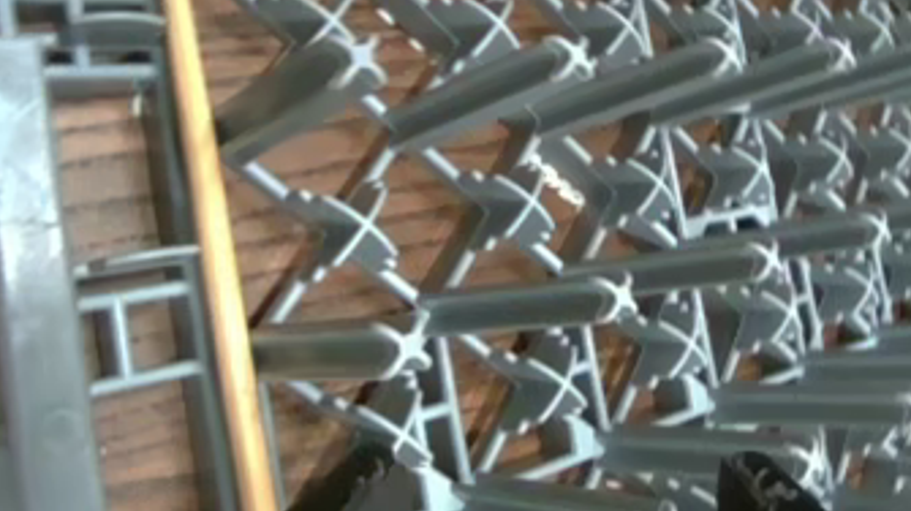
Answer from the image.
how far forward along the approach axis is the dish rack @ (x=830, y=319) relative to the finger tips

Approx. 9.0 in.

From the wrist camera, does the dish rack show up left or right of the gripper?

Right.

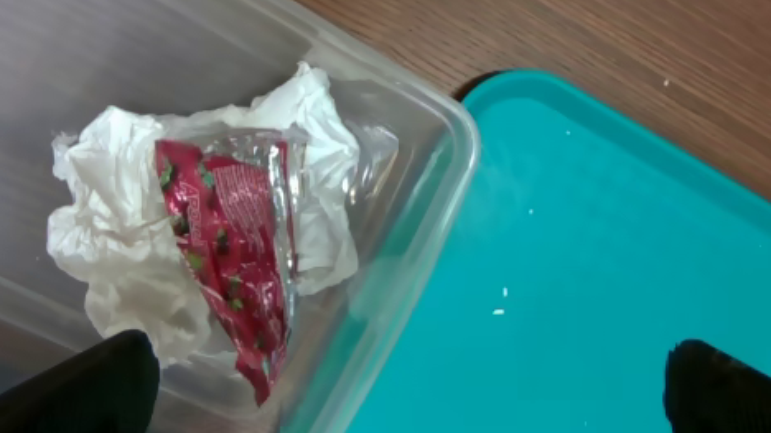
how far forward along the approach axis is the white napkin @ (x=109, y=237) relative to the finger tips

Approx. 5.3 in.

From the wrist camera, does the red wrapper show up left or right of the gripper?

Left.

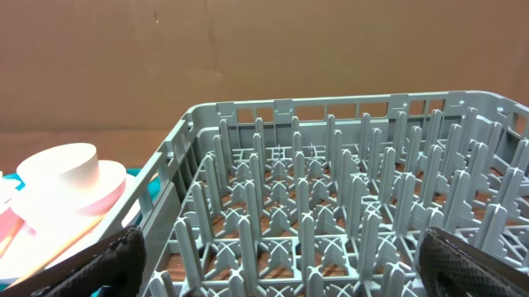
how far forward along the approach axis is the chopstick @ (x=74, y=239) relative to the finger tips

Approx. 6.3 in.

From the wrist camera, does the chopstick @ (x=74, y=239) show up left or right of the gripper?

Left.

